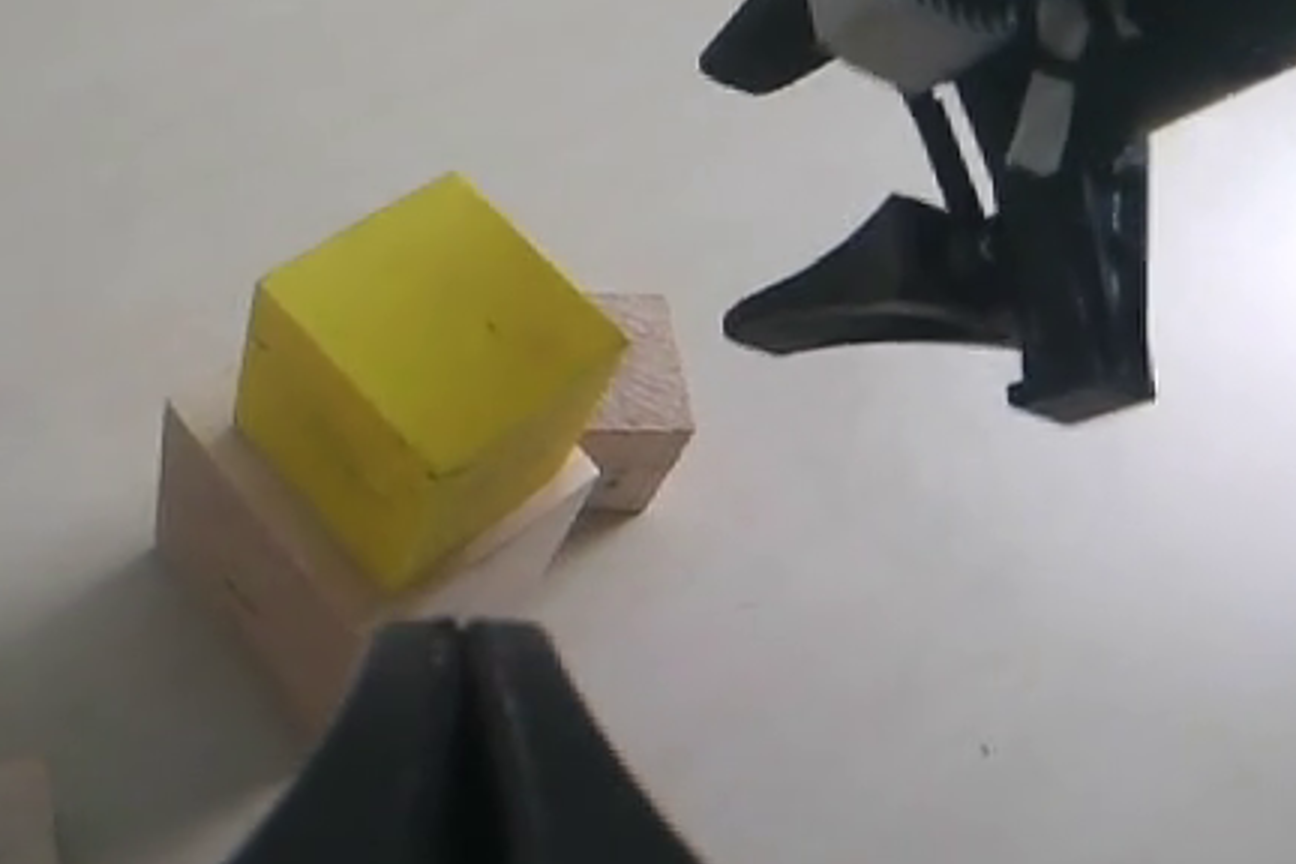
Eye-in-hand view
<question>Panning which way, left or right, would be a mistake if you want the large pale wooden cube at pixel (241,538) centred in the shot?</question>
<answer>right</answer>
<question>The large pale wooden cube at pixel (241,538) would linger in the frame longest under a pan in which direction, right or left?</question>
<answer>left</answer>
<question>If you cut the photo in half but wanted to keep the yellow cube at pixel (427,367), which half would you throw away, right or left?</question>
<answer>right</answer>
